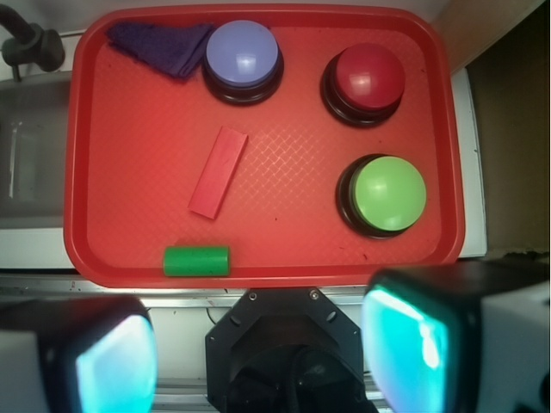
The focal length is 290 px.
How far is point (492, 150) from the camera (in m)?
0.29
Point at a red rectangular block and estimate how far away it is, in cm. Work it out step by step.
Pixel: (219, 170)
Edges: (200, 214), (235, 131)
Size in the image = sqrt((235 - 200)^2 + (214 - 131)^2) = 90 px
Real size: about 8.9 cm
Distance = focal length * real size / size in the image = 290 * 8.9 / 90 = 28.7 cm
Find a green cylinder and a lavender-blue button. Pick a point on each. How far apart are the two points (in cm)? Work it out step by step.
Green cylinder: pixel (197, 261), depth: about 25.8 cm
Lavender-blue button: pixel (243, 55), depth: about 26.7 cm
Difference in the image plane: about 19.9 cm
Depth difference = 26.7 - 25.8 = 0.9 cm
Total distance = sqrt(difference in the image plane^2 + depth difference^2) = sqrt(19.9^2 + 0.9^2) = 19.9 cm
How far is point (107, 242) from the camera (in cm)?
28.1
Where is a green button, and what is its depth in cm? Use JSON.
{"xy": [388, 192], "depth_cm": 25.7}
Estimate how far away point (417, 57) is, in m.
0.31
